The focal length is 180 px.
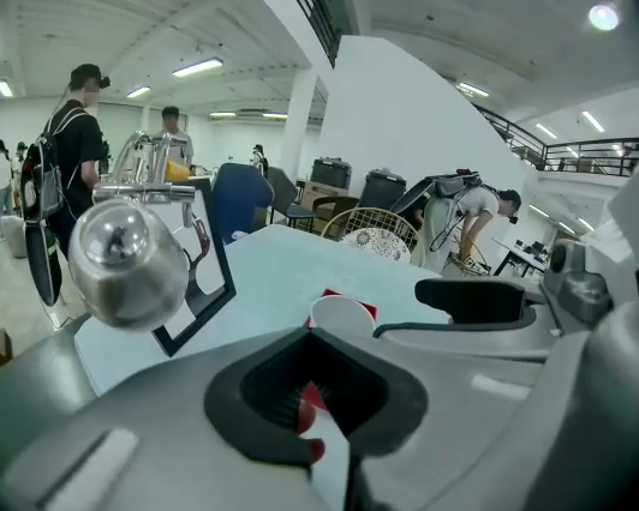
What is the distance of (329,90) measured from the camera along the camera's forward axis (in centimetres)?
242.7

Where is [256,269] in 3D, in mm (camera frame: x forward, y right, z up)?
(379, -136, -31)

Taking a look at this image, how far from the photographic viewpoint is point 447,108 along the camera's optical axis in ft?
6.702

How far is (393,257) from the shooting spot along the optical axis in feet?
3.034

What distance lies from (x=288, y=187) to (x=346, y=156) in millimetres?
1836

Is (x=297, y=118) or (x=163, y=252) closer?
(x=163, y=252)

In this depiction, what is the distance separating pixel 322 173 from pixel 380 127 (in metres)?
1.296

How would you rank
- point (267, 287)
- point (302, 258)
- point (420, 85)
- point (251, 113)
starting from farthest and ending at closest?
1. point (251, 113)
2. point (420, 85)
3. point (302, 258)
4. point (267, 287)

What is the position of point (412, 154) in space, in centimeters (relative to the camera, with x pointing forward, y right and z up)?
(247.0, 150.7, 158.0)

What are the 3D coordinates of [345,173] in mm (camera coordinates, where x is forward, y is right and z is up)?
(2399, 377, 1158)

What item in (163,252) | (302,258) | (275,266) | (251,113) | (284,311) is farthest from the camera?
(251,113)

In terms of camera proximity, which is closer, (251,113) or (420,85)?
(420,85)

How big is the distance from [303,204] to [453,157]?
8.314 feet

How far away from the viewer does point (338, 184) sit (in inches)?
95.13

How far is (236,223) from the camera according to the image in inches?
38.98

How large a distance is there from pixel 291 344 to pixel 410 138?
10.884 feet

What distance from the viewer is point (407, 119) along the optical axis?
228.4 cm

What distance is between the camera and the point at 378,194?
2352 mm

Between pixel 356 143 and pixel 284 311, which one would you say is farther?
pixel 356 143

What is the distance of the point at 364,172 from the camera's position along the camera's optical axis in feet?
9.023

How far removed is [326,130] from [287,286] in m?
3.233

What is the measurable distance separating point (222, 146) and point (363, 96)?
3874mm

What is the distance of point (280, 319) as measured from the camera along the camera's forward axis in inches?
10.96
